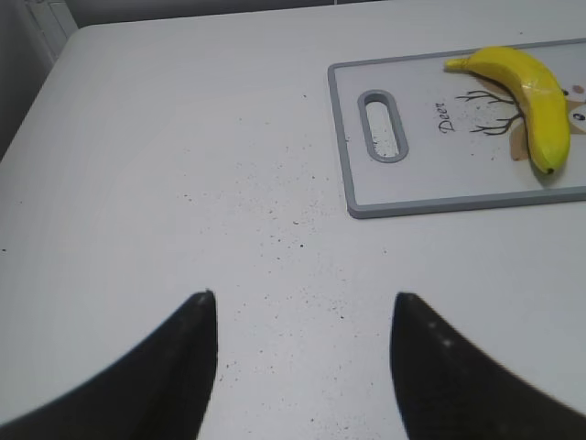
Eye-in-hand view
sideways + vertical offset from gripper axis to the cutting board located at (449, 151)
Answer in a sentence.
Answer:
It's 14.5 centimetres right and 3.2 centimetres down.
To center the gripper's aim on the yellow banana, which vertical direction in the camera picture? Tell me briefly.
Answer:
Needs to go up.
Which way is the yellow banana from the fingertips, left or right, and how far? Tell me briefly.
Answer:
Just about 22.8 centimetres right.
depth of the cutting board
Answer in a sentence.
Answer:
It's 44.1 centimetres away.
